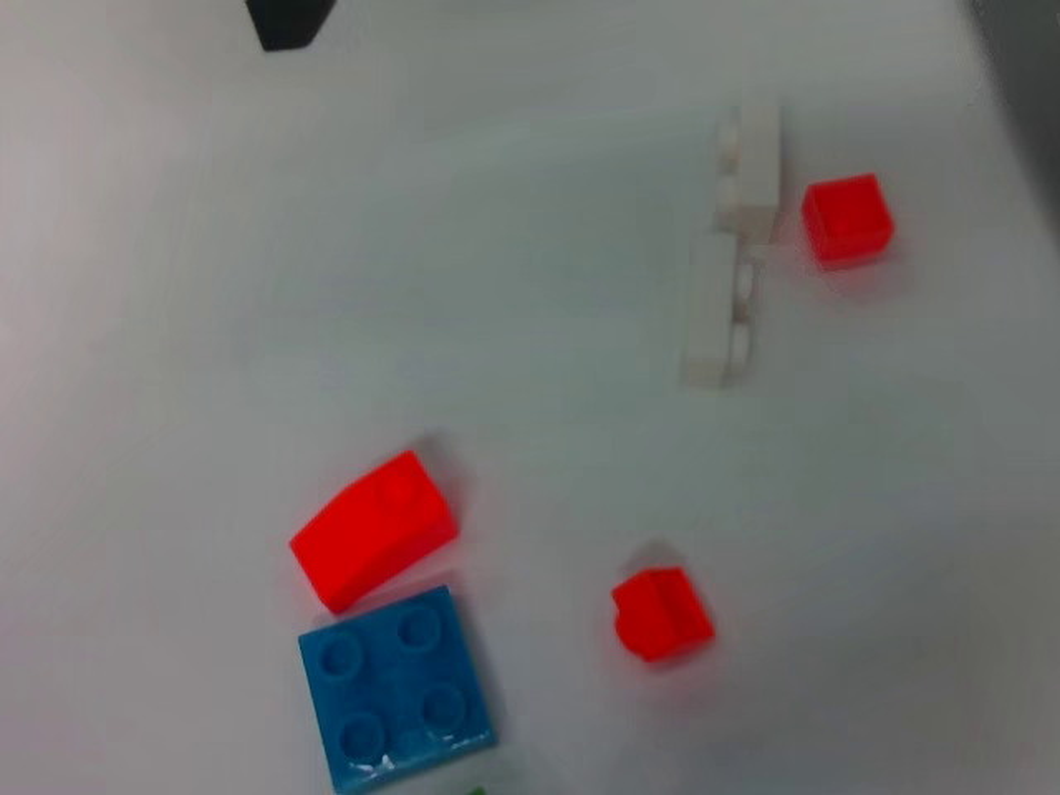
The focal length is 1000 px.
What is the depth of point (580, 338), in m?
0.229
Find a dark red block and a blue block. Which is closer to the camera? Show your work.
Dark red block: at (848, 219), depth ≈ 22.4 cm
Blue block: at (399, 704), depth ≈ 19.0 cm
Comparison: 19.0 < 22.4
Closer to the camera: blue block
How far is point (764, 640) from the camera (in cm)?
20.0
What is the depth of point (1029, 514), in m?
0.208
